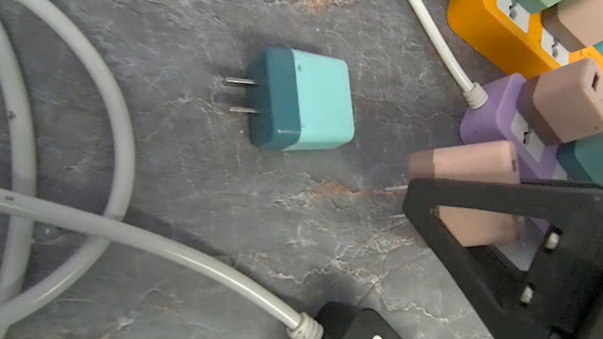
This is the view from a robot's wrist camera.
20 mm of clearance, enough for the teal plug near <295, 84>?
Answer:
No
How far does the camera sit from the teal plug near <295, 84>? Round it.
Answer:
~20 cm
